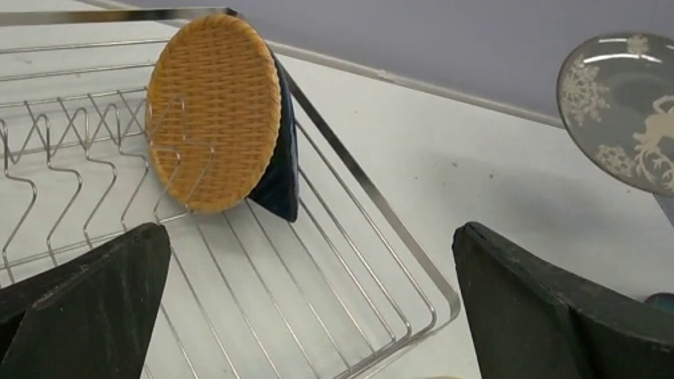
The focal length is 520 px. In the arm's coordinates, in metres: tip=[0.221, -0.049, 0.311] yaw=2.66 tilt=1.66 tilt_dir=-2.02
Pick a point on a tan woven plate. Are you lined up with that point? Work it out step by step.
Tan woven plate: at (213, 92)
Where the gripper would land if lowered straight down: below the image
Offset right in the image ~ -0.032 m
Offset up in the image ~ 0.282 m
Image right, in the arm's axes = (cos(yaw), sin(yaw)) = (cos(2.66), sin(2.66)) = (-0.886, 0.463)
Image up, in the arm's axes = (-sin(yaw), cos(yaw)) = (-0.463, -0.886)
Move = offset right * image right + offset up * image up = -0.032 * (-0.886, 0.463) + 0.282 * (-0.463, -0.886) = (-0.102, -0.265) m
New position = tip + move = (0.221, -0.049) + (-0.102, -0.265) = (0.119, -0.314) m
Length of the move = sqrt((-0.102)**2 + (-0.265)**2) = 0.284 m
Lined up (within 0.02 m)? 0.284 >= 0.02, so no
